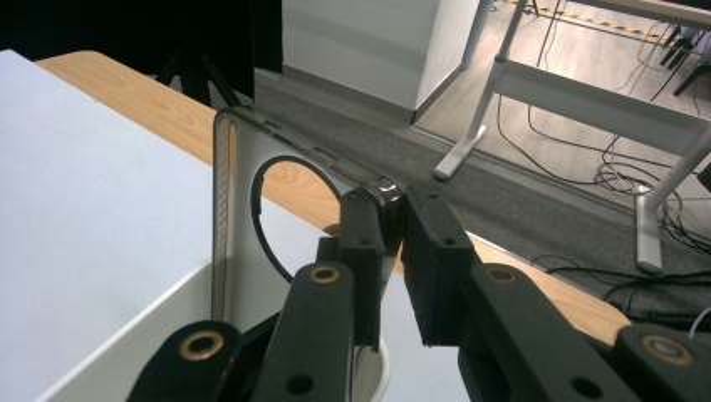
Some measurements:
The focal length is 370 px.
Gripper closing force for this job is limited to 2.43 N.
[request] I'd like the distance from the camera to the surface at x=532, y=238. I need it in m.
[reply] 1.26
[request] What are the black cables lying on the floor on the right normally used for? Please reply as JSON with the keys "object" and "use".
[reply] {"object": "black cables", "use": "carrying power or data between devices"}
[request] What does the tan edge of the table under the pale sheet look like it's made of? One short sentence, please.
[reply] It looks like wood or a wood-effect laminate.
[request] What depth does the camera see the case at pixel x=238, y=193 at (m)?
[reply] 0.13
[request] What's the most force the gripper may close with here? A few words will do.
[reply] 2.43 N
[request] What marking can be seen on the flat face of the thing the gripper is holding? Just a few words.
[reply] A black ring outline
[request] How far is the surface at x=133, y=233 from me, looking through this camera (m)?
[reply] 0.30
